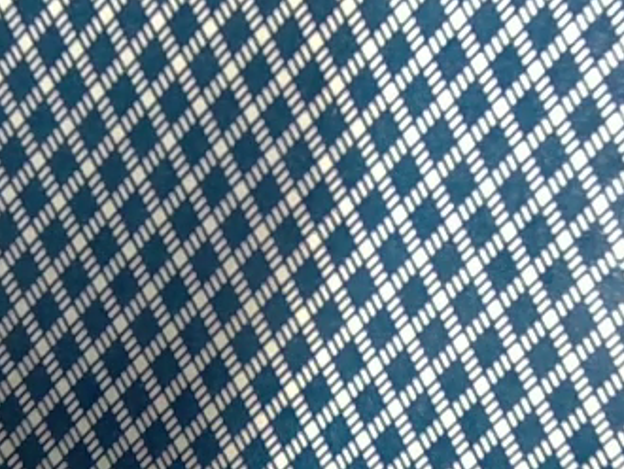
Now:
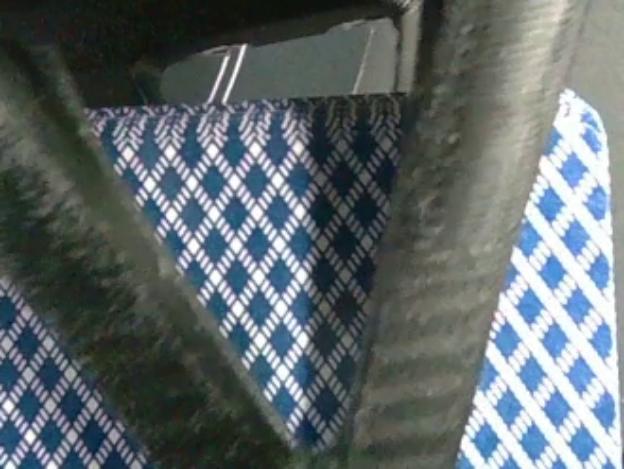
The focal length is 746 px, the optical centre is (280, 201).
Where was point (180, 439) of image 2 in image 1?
moved
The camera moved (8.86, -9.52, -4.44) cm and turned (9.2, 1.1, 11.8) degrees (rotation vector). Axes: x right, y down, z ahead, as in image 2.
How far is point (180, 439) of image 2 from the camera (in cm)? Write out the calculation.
Match in image 1: it moved, so can't triangulate
Depth by eye ≈ 6.1 cm
